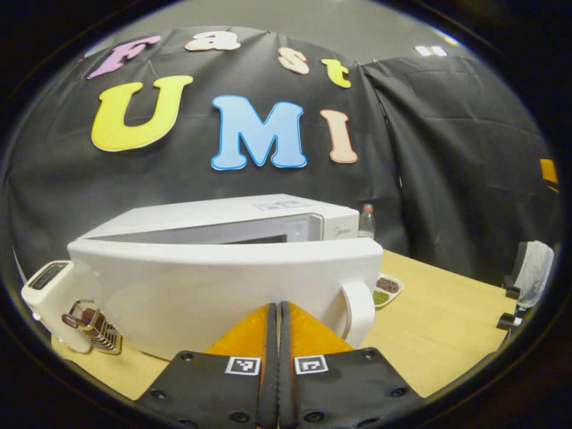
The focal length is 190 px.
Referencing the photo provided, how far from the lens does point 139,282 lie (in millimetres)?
116

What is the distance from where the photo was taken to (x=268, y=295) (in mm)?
134

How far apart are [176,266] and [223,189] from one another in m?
0.496

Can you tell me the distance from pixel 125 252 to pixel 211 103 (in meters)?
0.621

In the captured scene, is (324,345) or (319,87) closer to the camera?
(324,345)

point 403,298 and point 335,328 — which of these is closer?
point 335,328

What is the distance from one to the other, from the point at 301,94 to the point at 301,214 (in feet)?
2.373

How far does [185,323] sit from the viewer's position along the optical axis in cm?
12.6

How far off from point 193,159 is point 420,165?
110.5cm

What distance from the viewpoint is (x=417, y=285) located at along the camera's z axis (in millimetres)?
437

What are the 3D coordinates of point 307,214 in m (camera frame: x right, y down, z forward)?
(0.032, -0.001, 0.280)

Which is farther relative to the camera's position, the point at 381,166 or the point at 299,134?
the point at 381,166

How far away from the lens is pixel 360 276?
0.145 meters

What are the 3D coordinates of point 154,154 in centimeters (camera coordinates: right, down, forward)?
(-38.9, -21.0, 44.4)

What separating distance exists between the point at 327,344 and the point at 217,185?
0.577 meters

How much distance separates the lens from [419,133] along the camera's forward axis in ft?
2.678

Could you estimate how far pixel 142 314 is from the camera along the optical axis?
0.119m

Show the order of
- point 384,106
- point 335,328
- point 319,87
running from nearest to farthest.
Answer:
1. point 335,328
2. point 319,87
3. point 384,106

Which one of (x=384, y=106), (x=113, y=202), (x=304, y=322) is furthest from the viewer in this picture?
(x=384, y=106)

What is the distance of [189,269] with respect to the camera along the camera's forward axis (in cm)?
12.2

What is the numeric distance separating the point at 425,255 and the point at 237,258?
1.108 metres

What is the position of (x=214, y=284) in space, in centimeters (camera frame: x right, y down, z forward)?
(-5.3, 5.9, 12.6)

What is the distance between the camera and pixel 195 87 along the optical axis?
1.533ft
